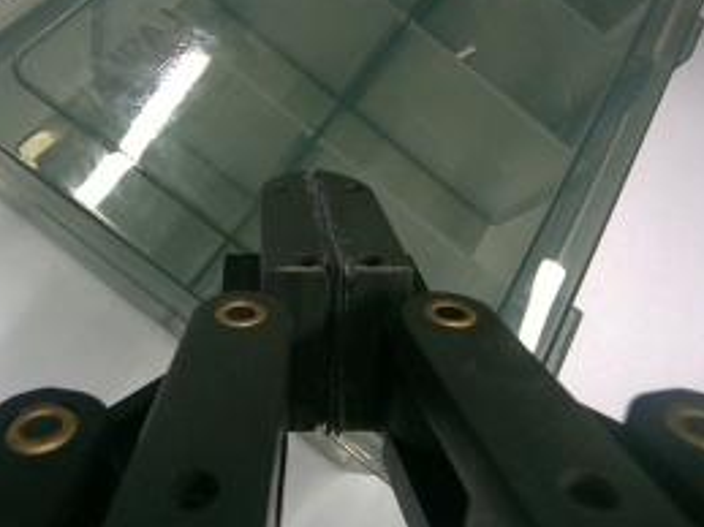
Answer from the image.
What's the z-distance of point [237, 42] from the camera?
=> It's roughly 18.5 cm from the lens.
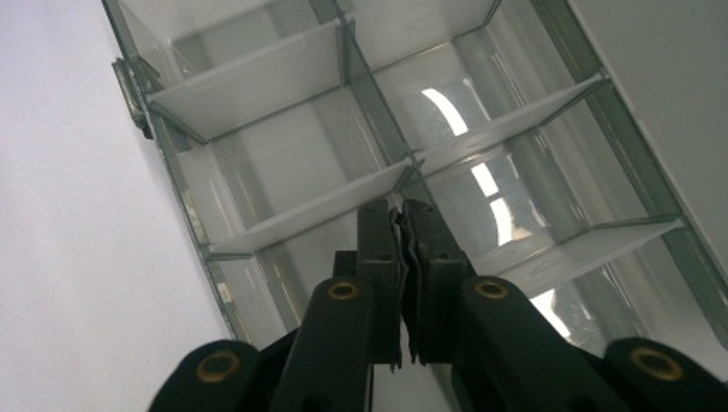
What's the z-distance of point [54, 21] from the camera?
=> It's roughly 15.8 cm from the lens.
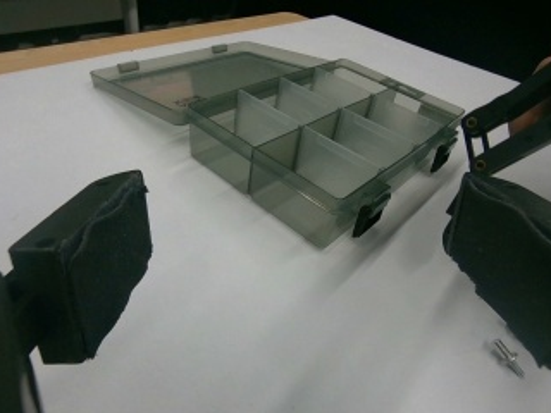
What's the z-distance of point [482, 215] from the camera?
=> It's roughly 8.4 cm from the lens.
